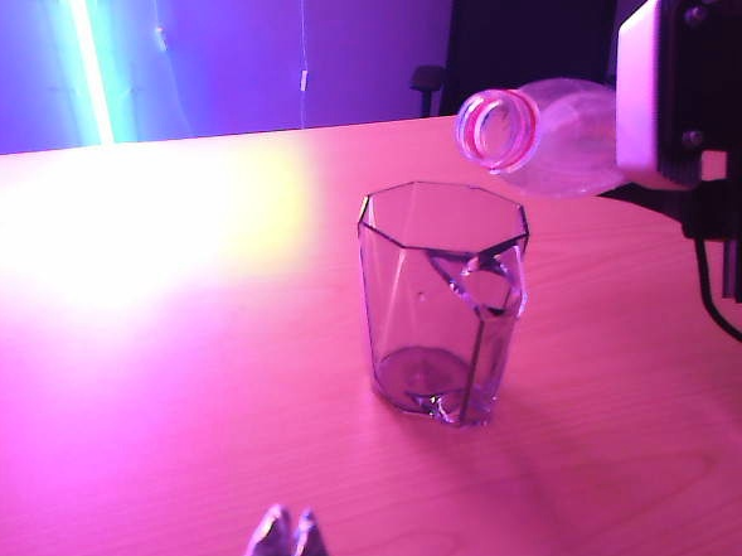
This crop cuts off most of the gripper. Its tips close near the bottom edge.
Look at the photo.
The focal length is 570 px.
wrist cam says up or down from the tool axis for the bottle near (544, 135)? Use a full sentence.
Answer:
In this camera frame, the fingers aim at the bottle near (544, 135) once they move up.
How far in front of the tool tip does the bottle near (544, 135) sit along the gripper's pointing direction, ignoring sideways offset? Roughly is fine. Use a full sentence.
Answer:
The approach depth from the fingertips to the bottle near (544, 135) is about 20 cm.
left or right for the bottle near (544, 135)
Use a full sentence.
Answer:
To center on the bottle near (544, 135), the arm must translate right.
